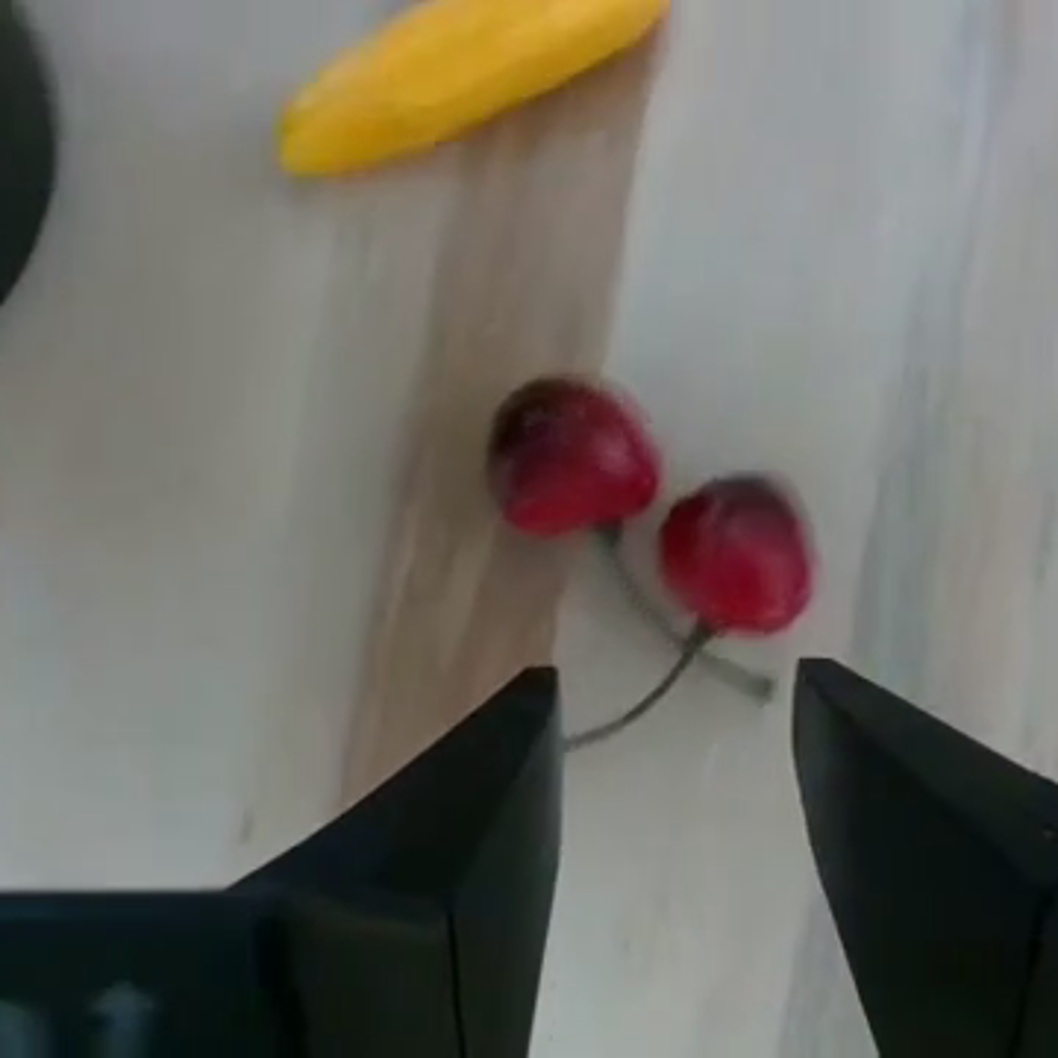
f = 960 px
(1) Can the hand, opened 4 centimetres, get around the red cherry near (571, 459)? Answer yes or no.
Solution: Yes.
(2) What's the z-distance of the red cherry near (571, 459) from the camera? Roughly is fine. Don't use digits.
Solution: Thirteen centimetres.
